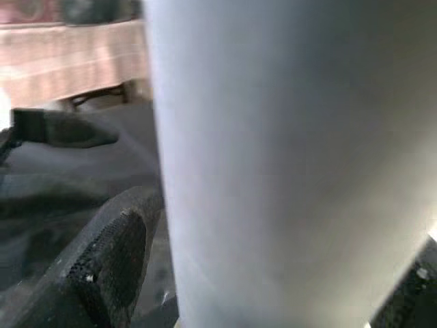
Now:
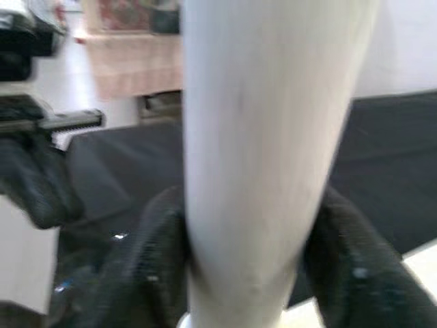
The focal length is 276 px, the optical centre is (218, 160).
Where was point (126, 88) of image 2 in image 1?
[44, 91]
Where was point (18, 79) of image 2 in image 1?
out of view
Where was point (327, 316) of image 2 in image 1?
on the gripper
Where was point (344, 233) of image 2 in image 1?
on the gripper
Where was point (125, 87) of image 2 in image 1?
[43, 90]
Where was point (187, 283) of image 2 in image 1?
on the gripper
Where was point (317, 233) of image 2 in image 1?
on the gripper
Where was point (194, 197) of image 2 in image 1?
moved
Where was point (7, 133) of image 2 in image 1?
out of view
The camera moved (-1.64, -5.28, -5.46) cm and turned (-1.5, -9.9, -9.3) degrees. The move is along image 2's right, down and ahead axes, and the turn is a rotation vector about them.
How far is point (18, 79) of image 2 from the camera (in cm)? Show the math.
In image 1: out of view, so can't triangulate
Depth by eye ≈ 18.2 cm
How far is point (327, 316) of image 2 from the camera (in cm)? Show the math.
In image 1: it moves with the camera, so can't triangulate
Depth by eye ≈ 6.5 cm
